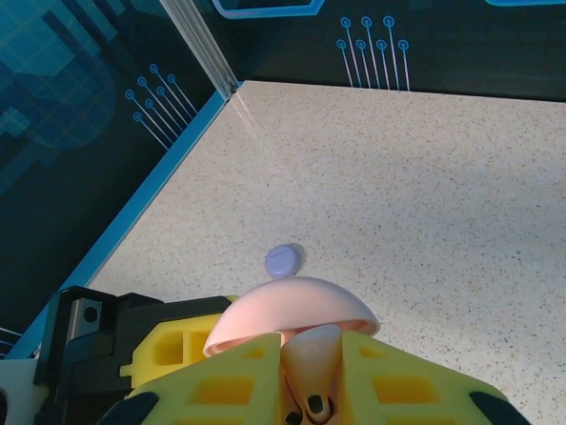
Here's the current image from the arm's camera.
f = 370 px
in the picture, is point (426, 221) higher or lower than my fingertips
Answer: Higher.
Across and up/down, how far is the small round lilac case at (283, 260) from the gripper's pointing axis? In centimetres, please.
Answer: 3.3 centimetres to the left, 21.0 centimetres down.
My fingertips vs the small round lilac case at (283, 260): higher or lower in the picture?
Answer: Lower.
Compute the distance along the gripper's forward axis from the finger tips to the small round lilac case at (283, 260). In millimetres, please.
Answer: 362 millimetres forward.
